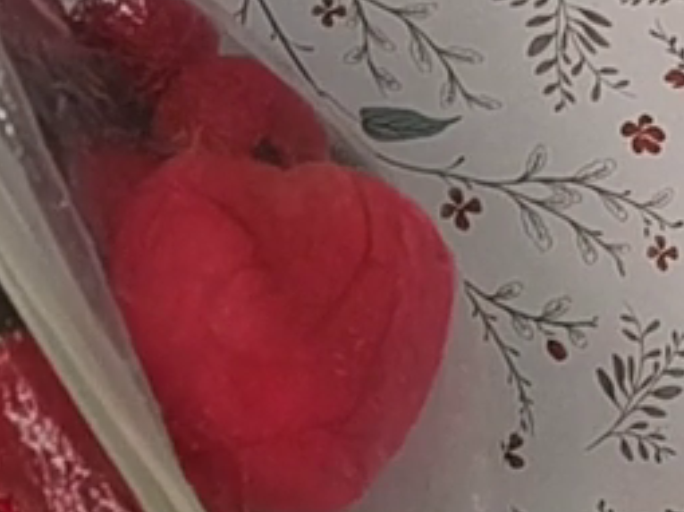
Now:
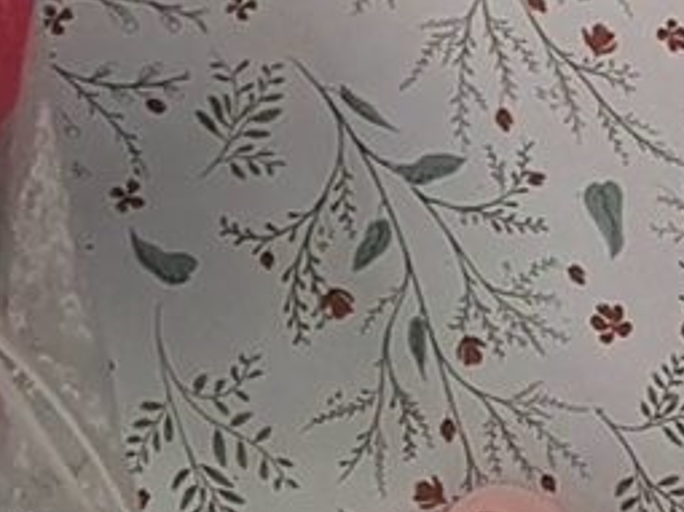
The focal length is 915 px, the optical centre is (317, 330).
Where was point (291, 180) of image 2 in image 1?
[676, 473]
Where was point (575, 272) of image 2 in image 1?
out of view
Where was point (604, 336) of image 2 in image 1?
out of view
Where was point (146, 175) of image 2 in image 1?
[531, 432]
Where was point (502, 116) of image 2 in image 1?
out of view
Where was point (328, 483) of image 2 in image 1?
out of view
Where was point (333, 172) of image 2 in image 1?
out of view
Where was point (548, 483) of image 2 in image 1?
out of view
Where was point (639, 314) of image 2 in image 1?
out of view
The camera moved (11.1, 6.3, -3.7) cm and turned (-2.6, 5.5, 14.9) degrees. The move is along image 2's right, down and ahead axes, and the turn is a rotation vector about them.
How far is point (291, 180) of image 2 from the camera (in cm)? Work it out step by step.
Same point in image 1: (676, 473)
Lens distortion: too large to triangulate
Estimated depth ≈ 34.4 cm
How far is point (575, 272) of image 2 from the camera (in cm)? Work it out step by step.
Same point in image 1: out of view, so can't triangulate
Estimated depth ≈ 35.3 cm
